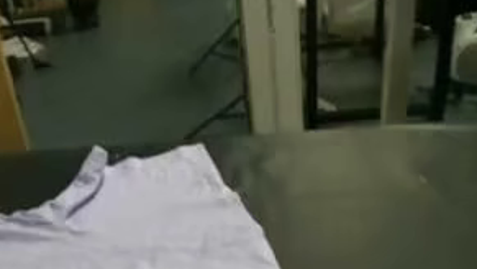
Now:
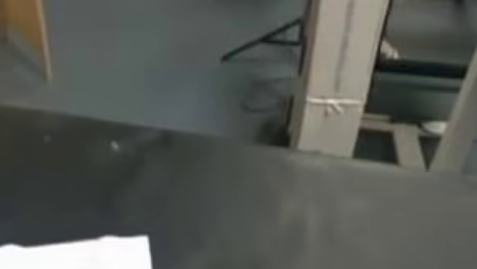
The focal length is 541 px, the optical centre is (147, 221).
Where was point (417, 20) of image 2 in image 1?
[345, 78]
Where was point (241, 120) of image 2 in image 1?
hidden
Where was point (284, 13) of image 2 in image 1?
[230, 93]
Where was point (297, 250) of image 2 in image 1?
[237, 180]
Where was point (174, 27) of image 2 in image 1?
[138, 121]
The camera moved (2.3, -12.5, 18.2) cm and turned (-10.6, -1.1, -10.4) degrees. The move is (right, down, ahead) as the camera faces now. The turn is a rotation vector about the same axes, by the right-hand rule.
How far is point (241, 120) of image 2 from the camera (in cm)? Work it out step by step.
Match in image 1: hidden, so can't triangulate
Depth by eye ≈ 186.3 cm
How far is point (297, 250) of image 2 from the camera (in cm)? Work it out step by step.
Match in image 1: (237, 180)
Lens distortion: small
With the camera's turn undone = (237, 180) rotated by (10.6, 1.1, 10.4) degrees = (266, 96)
Shift in y = 96 - 250 = -154 px
Pixels from centre = 96 - 221 = -125 px
Depth = (focal length × move down - pixels from centre × move ahead) / shift = (541 × (-12.5) - (-125) × 18.2) / (-154) = (-6762.5 - (-2275)) / (-154) = -4487.5 / (-154) = 29.1 cm
